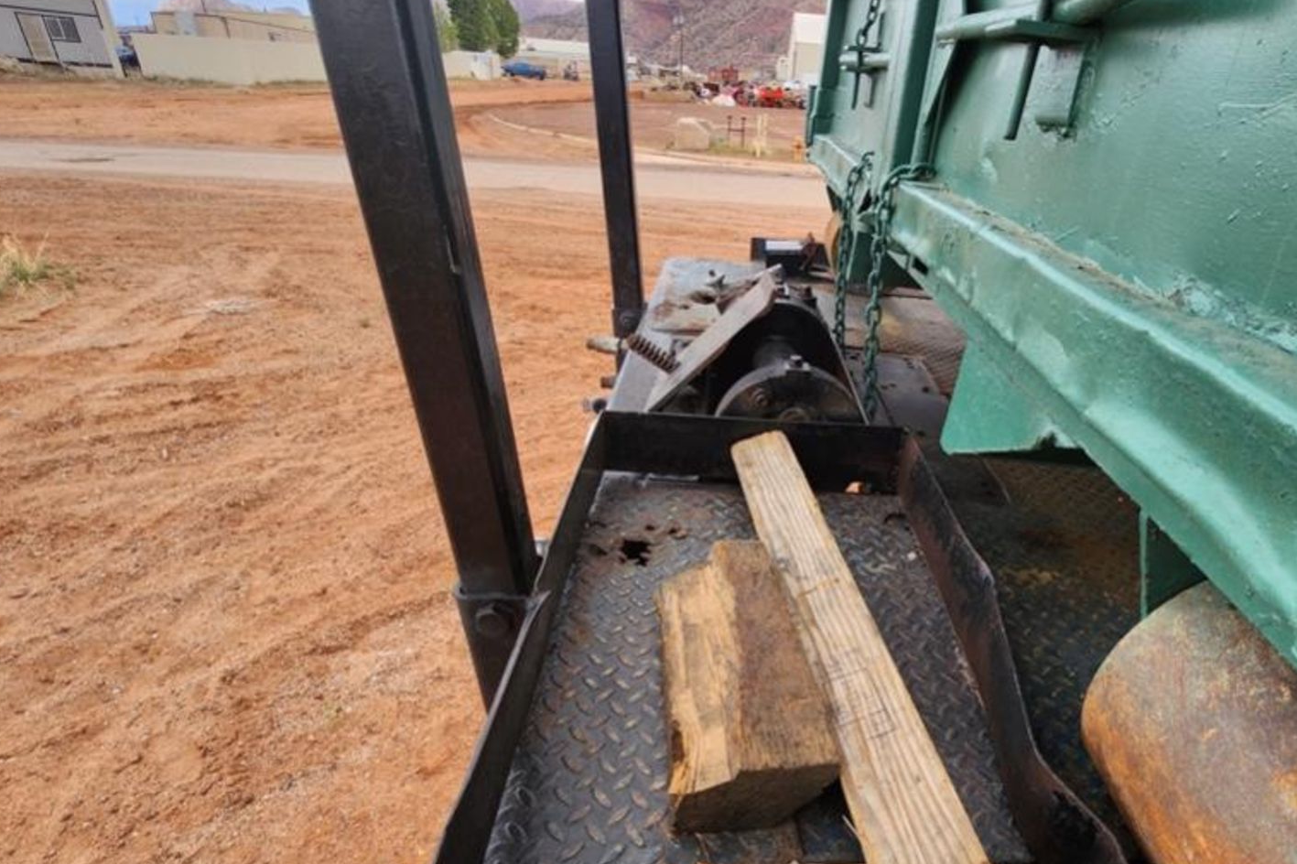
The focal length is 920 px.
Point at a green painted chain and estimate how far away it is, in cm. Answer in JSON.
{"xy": [877, 275], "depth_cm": 135.6}
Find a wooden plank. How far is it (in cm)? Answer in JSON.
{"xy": [863, 695], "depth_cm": 86.1}
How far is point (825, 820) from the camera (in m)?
0.814
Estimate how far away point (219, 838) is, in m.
1.524
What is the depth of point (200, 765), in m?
1.657
